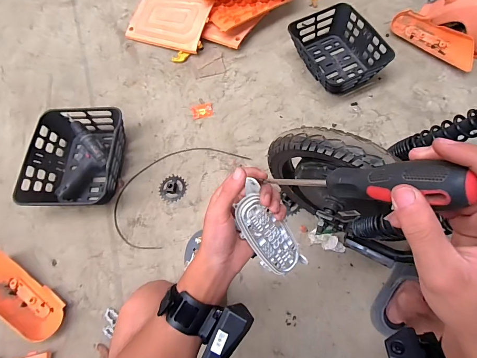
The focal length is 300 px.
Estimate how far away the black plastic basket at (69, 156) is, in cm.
93.4
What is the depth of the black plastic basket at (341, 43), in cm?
108.7
